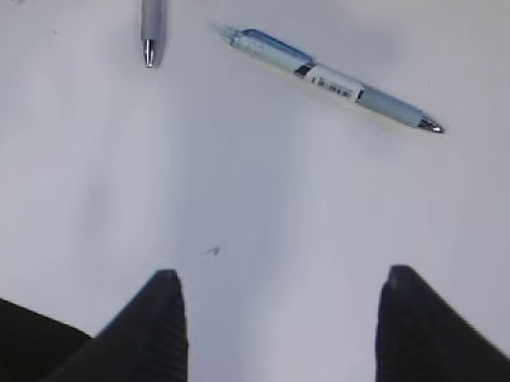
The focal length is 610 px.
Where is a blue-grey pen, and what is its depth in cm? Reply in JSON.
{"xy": [253, 42], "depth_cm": 36.8}
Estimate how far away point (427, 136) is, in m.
0.372
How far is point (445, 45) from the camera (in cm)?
37.6
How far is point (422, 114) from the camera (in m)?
0.365
